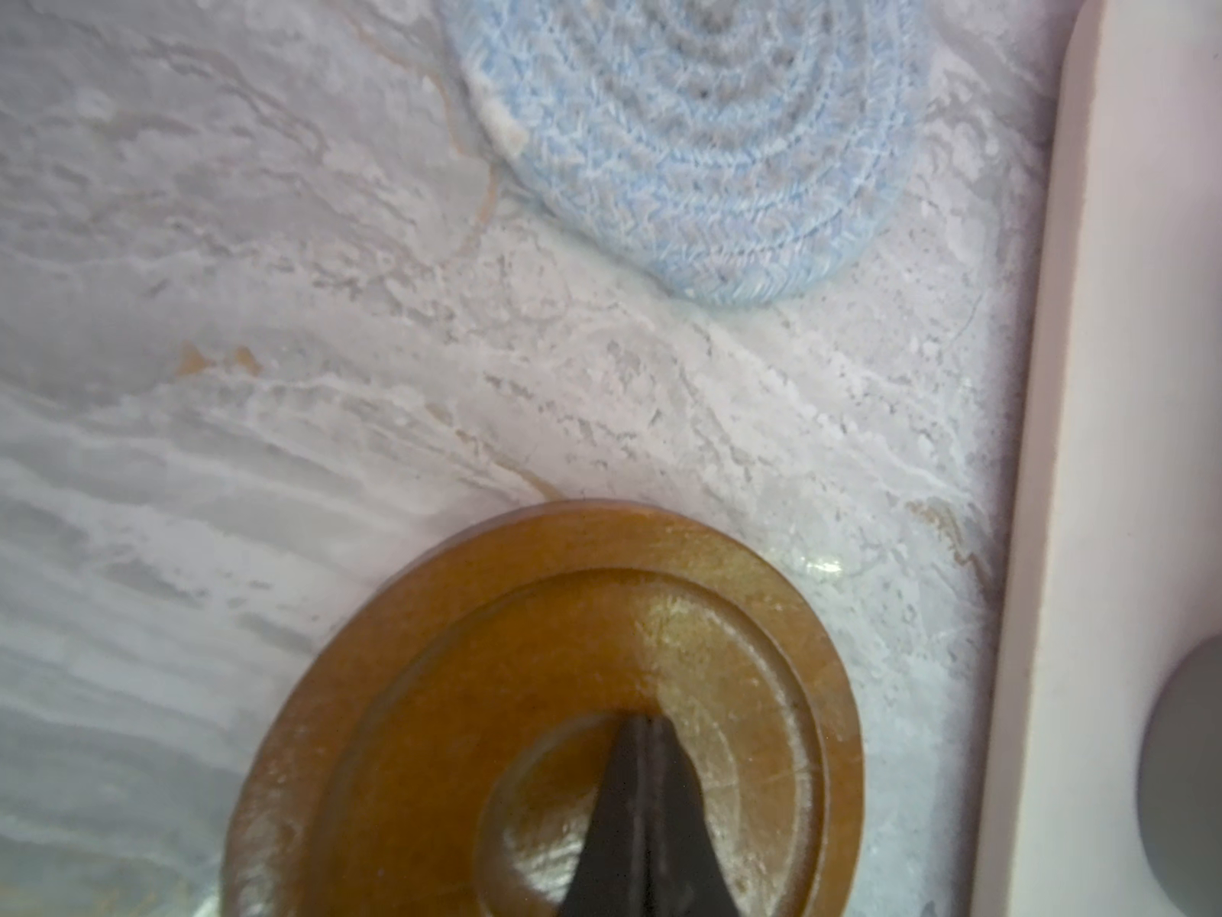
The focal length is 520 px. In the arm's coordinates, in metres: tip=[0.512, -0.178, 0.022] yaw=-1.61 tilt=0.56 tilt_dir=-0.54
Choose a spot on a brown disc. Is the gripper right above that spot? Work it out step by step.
Brown disc: at (585, 613)
Spot straight below the gripper: (633, 726)
Error right in the picture ≈ -0.011 m
Error up in the picture ≈ 0.025 m
Picture right, in the arm's axes = (cos(yaw), sin(yaw)) = (cos(-1.61), sin(-1.61)) = (-0.039, -0.999)
Picture up, in the arm's axes = (-sin(yaw), cos(yaw)) = (0.999, -0.039)
Move = error right * picture right + error up * picture up = -0.011 * (-0.039, -0.999) + 0.025 * (0.999, -0.039) = (0.025, 0.010) m
Goal = tip + move = (0.512, -0.178) + (0.025, 0.010) = (0.537, -0.168) m
Distance to move = sqrt(0.025^2 + 0.010^2) = 0.027 m
Lined up (within 0.02 m)? 0.027 >= 0.02, so no
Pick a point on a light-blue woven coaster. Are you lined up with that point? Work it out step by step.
Light-blue woven coaster: at (707, 128)
Spot straight below the gripper: (633, 726)
Error right in the picture ≈ 0.014 m
Error up in the picture ≈ 0.109 m
Picture right, in the arm's axes = (cos(yaw), sin(yaw)) = (cos(-1.61), sin(-1.61)) = (-0.039, -0.999)
Picture up, in the arm's axes = (-sin(yaw), cos(yaw)) = (0.999, -0.039)
Move = error right * picture right + error up * picture up = 0.014 * (-0.039, -0.999) + 0.109 * (0.999, -0.039) = (0.108, -0.018) m
Goal = tip + move = (0.512, -0.178) + (0.108, -0.018) = (0.620, -0.196) m
Distance to move = sqrt(0.108^2 + (-0.018)^2) = 0.109 m
Lined up (within 0.02 m)? 0.109 >= 0.02, so no
